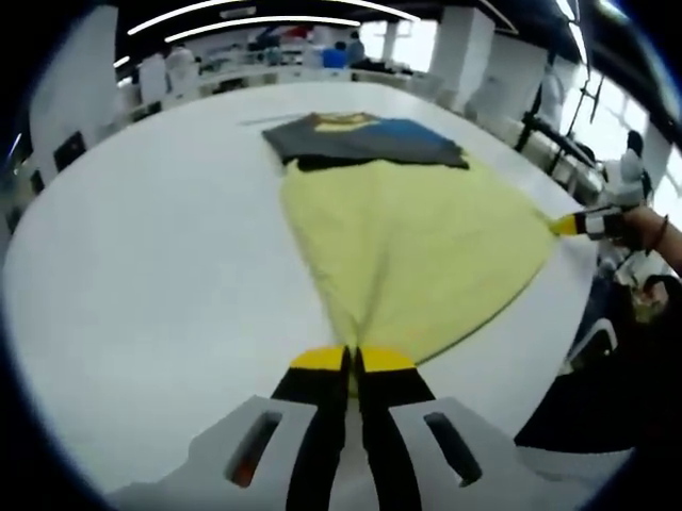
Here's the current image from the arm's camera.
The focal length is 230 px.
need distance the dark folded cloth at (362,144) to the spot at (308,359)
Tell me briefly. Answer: 29.3 centimeters or so.
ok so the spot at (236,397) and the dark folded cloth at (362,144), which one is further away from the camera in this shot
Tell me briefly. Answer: I think the dark folded cloth at (362,144).
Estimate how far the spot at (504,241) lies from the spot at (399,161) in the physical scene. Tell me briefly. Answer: approx 16.8 centimeters
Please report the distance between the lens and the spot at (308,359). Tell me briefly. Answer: Depth: 9.3 centimeters.
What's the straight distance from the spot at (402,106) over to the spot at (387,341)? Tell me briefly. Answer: Straight line: 68.4 centimeters.
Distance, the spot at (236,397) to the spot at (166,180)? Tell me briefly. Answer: Around 28.5 centimeters, point to point.
